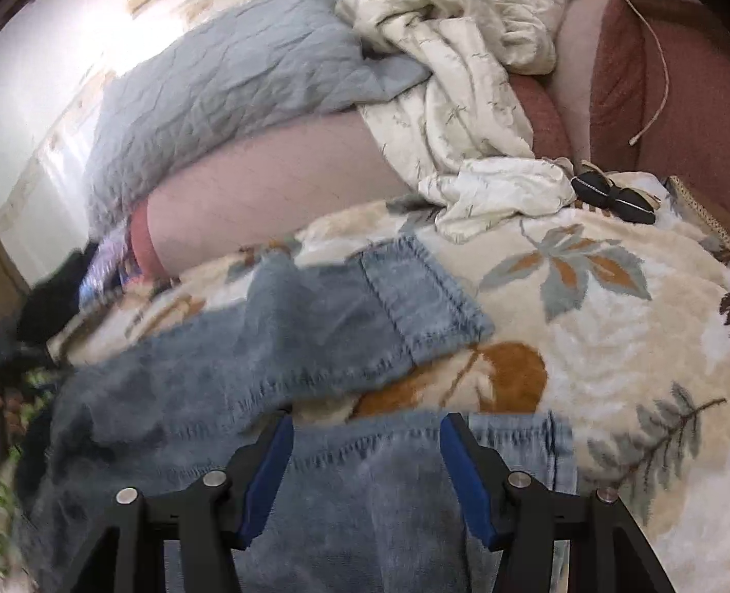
the grey pillow located at (235, 91) depth estimate (cm) = 34
distance between the surface at (242, 75) and the surface at (99, 268) (cm) = 49
pixel of the leaf-print blanket = (615, 331)
distance between the surface at (189, 330) and the surface at (332, 252) (cm) = 20
